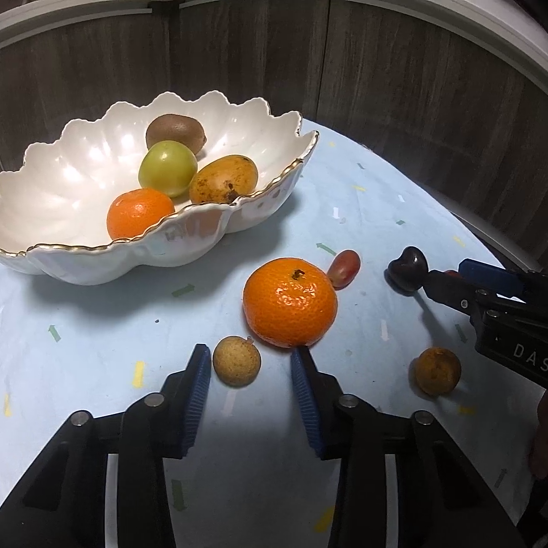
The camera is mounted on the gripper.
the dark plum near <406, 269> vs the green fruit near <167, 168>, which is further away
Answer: the green fruit
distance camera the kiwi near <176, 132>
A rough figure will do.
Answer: ~21 cm
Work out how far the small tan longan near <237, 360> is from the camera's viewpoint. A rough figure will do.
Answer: ~11 cm
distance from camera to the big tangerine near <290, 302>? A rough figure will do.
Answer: ~11 cm
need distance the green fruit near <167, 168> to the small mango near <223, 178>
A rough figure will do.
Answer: ~5 cm
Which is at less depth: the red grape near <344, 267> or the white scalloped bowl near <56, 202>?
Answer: the red grape
